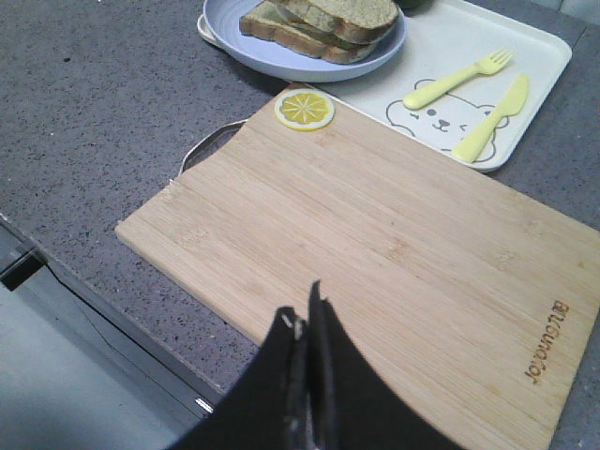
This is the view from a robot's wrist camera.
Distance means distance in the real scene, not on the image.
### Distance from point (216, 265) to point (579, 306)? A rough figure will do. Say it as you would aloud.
Twenty-seven centimetres.

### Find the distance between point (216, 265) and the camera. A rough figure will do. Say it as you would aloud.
Thirty-five centimetres.

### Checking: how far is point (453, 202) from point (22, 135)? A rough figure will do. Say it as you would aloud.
Forty centimetres.

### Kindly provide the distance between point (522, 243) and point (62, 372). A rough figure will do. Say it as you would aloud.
One hundred twelve centimetres.

